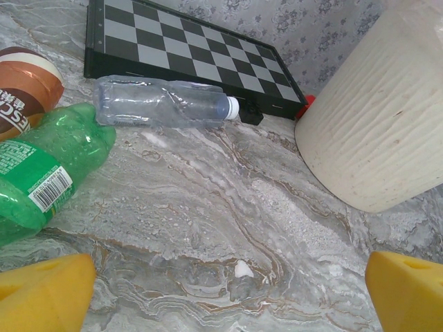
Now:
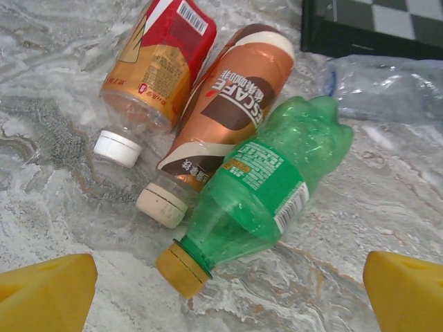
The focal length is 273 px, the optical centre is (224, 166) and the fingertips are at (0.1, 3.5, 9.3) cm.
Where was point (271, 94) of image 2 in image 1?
[36, 104]
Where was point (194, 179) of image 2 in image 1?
out of view
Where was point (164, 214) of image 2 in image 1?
out of view
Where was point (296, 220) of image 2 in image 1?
[79, 210]
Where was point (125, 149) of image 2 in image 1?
out of view
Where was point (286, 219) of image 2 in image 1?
[45, 198]
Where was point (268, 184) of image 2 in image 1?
[19, 169]
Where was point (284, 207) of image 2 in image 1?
[39, 187]
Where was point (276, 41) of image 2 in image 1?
[36, 61]
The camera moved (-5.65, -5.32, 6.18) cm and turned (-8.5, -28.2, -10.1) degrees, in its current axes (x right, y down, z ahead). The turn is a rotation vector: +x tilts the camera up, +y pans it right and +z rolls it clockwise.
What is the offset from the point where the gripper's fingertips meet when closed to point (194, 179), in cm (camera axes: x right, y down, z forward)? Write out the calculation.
In image 1: out of view, so can't triangulate
Depth by eye: about 17.8 cm
Right of the camera = (x - centre x) * depth / focal length = (194 - 224) * 17.8 / 273 = -2.0 cm
Down from the camera = (y - centre y) * depth / focal length = (179 - 166) * 17.8 / 273 = 0.8 cm
Offset = (right, down, depth) - fingertips = (-2.0, 0.8, 17.8) - (0.1, 3.5, 9.3) = (-2.1, -2.7, 8.5) cm
Between the fingers? no
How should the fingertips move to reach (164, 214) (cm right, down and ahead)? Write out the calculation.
In image 1: out of view, so can't triangulate
Depth by eye: about 17.0 cm
Right of the camera = (x - centre x) * depth / focal length = (164 - 224) * 17.0 / 273 = -3.7 cm
Down from the camera = (y - centre y) * depth / focal length = (214 - 166) * 17.0 / 273 = 3.0 cm
Offset = (right, down, depth) - fingertips = (-3.7, 3.0, 17.0) - (0.1, 3.5, 9.3) = (-3.8, -0.5, 7.7) cm
Between the fingers? no
